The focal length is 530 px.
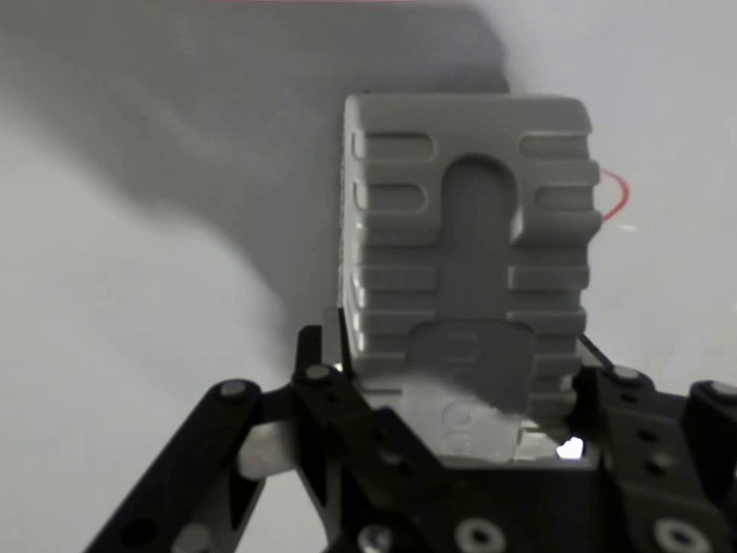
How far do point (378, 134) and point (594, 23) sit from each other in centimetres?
7.6

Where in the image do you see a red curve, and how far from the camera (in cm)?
[626, 192], 16.8 cm

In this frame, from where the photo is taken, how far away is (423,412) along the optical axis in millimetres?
130

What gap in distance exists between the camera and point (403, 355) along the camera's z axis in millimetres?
126

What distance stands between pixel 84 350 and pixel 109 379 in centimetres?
1.3

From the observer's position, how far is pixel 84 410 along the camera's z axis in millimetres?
181

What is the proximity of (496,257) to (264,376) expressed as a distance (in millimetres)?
97

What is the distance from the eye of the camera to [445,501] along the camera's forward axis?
0.258 ft

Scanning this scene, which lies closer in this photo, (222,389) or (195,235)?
(222,389)

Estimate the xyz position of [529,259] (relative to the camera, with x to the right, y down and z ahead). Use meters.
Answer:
(0.037, -0.004, 0.126)

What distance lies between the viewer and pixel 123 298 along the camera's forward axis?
165 mm

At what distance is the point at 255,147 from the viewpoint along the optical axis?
6.06 inches

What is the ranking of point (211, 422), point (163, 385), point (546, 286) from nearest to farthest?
point (211, 422), point (546, 286), point (163, 385)

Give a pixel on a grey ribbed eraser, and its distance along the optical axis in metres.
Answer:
[470,253], 0.124 metres

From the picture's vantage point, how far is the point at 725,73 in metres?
0.16

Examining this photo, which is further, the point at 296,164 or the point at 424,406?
the point at 296,164

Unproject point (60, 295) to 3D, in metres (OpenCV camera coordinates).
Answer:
(-0.099, 0.006, 0.162)

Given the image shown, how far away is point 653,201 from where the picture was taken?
0.558 feet

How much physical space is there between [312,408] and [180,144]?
91 mm
